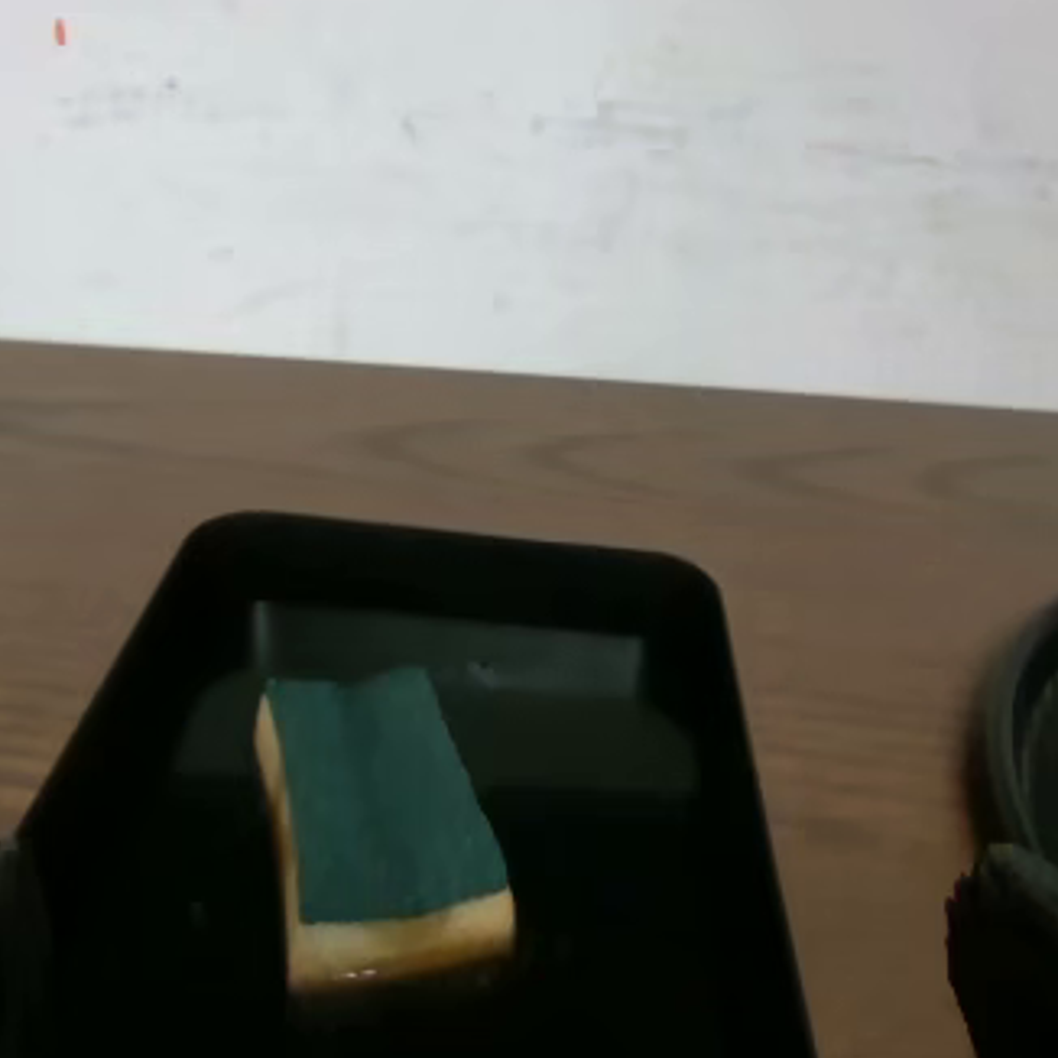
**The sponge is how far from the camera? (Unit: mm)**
268

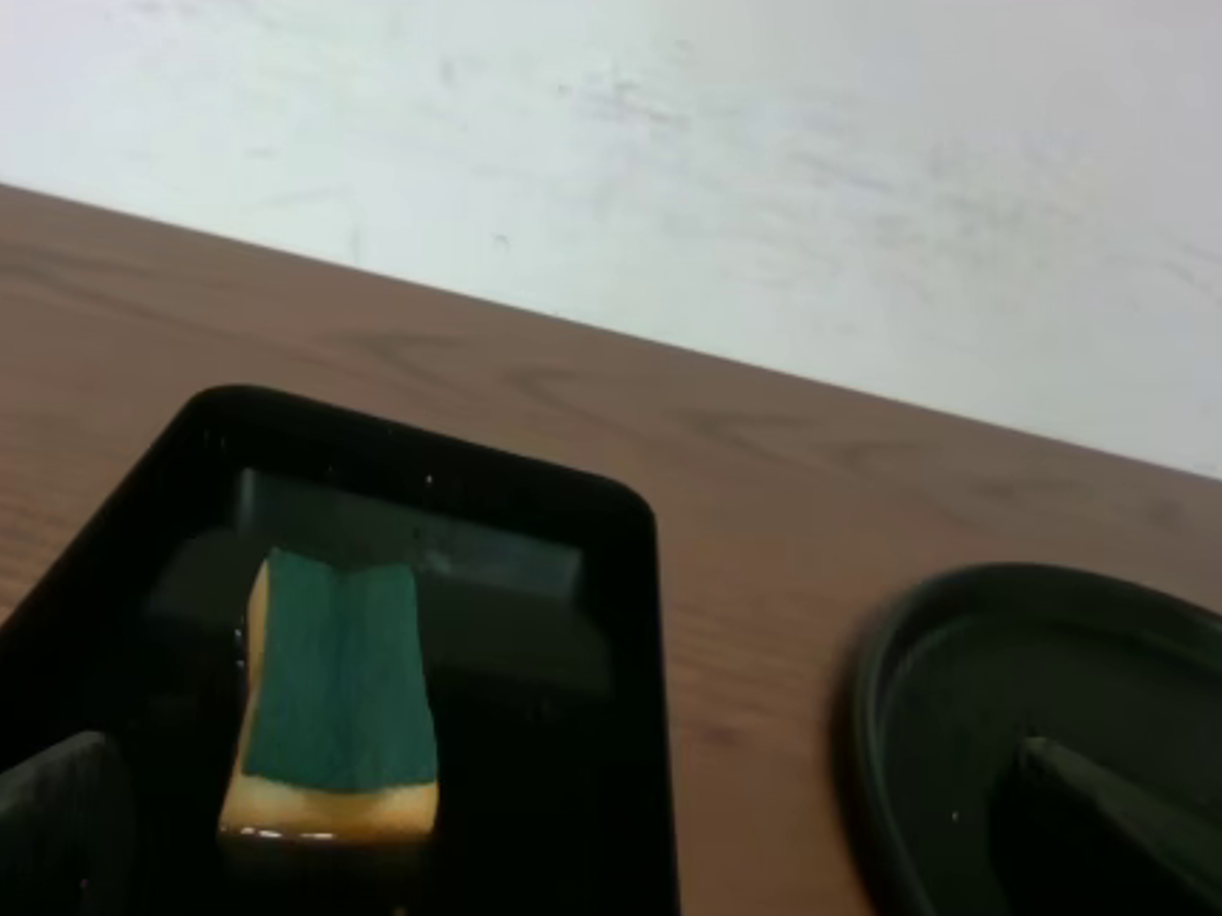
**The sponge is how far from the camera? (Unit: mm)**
260

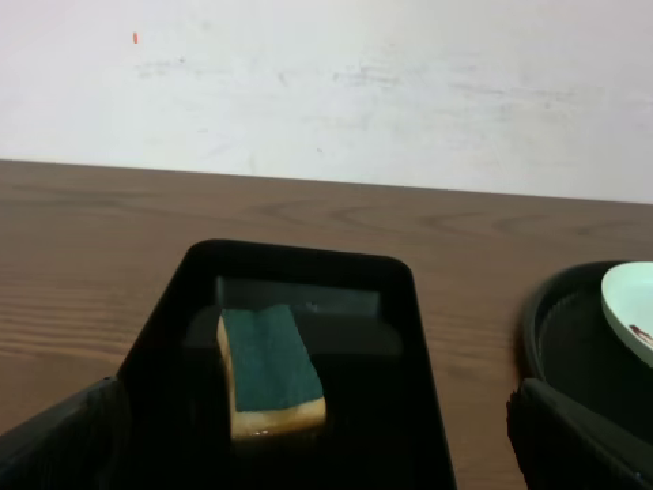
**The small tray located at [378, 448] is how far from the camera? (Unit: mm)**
268

